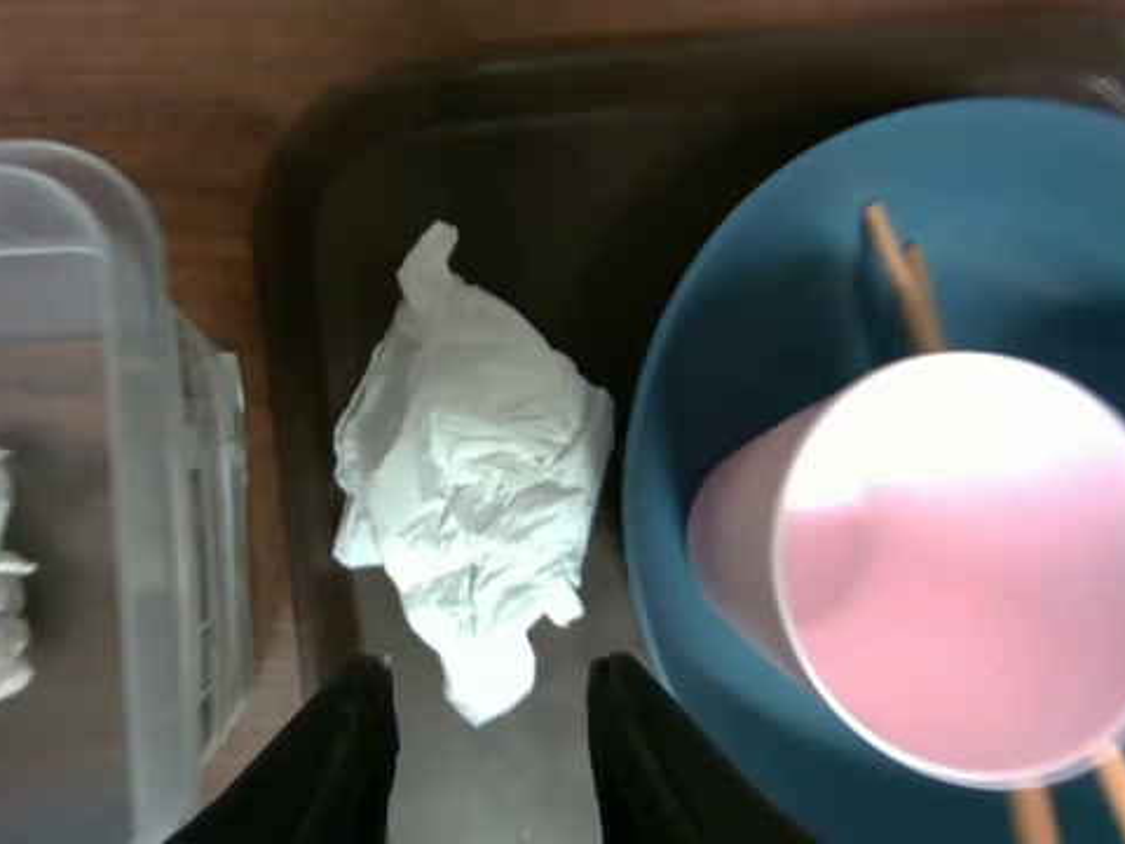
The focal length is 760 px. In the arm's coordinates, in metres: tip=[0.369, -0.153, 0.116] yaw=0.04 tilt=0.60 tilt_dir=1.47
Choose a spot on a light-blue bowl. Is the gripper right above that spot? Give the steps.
Light-blue bowl: at (1058, 207)
Where the gripper would land: (441, 606)
Offset right in the image ≈ 0.167 m
Offset up in the image ≈ 0.108 m
Image right, in the arm's axes = (cos(yaw), sin(yaw)) = (cos(0.04), sin(0.04)) = (0.999, 0.040)
Image up, in the arm's axes = (-sin(yaw), cos(yaw)) = (-0.040, 0.999)
Move = offset right × image right + offset up × image up = 0.167 × (0.999, 0.040) + 0.108 × (-0.040, 0.999) = (0.163, 0.115) m
New position = tip + move = (0.369, -0.153) + (0.163, 0.115) = (0.532, -0.038) m
Distance to move = √(0.163² + 0.115²) = 0.199 m
Lined up (within 0.02 m)? 0.199 ≥ 0.02, so no
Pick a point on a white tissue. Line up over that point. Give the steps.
White tissue: at (474, 425)
Where the gripper would land: (441, 606)
Offset right in the image ≈ 0.008 m
Offset up in the image ≈ 0.046 m
Image right, in the arm's axes = (cos(yaw), sin(yaw)) = (cos(0.04), sin(0.04)) = (0.999, 0.040)
Image up, in the arm's axes = (-sin(yaw), cos(yaw)) = (-0.040, 0.999)
Move = offset right × image right + offset up × image up = 0.008 × (0.999, 0.040) + 0.046 × (-0.040, 0.999) = (0.006, 0.046) m
New position = tip + move = (0.369, -0.153) + (0.006, 0.046) = (0.375, -0.107) m
Distance to move = √(0.006² + 0.046²) = 0.046 m
Lined up already (within 0.02 m)? 0.046 ≥ 0.02, so no
